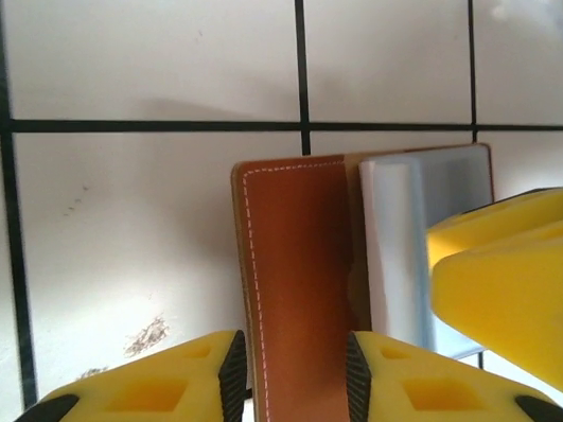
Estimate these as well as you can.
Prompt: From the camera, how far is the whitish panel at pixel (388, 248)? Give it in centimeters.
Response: around 15.1 cm

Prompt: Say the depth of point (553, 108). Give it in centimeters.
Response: around 24.0 cm

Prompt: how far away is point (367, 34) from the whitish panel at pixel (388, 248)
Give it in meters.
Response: around 0.092 m

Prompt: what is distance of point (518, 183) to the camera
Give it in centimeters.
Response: around 22.8 cm

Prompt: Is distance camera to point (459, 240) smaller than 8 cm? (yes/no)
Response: no

